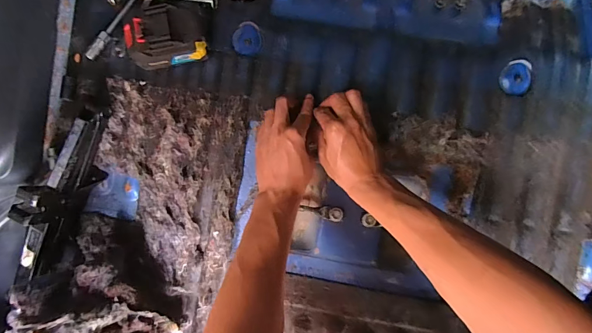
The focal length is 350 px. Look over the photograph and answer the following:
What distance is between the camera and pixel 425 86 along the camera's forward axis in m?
0.552

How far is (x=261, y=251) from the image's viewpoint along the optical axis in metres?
0.369

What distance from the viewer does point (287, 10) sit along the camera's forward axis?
0.578 meters

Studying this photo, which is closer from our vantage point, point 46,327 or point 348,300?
point 46,327

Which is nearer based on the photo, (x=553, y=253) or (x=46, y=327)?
(x=46, y=327)

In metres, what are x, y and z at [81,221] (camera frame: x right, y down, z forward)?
(-0.354, 0.091, 0.546)

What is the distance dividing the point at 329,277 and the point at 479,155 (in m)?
0.299

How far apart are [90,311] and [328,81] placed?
18.51 inches

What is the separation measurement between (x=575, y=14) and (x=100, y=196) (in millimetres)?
814

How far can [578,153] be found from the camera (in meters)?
0.548

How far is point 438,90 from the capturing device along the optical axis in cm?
55.2

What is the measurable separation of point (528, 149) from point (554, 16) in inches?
8.48

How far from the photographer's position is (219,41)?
1.816 ft

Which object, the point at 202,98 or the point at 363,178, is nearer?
the point at 363,178

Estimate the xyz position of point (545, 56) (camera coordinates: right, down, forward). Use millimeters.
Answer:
(372, -164, 553)

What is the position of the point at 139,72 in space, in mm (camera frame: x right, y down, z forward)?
(-256, -153, 552)

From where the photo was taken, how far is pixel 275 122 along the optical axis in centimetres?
48.9

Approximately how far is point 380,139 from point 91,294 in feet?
1.551

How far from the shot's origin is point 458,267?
0.335 m

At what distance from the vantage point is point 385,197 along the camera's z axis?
42.7 centimetres

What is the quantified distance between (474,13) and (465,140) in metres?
0.207
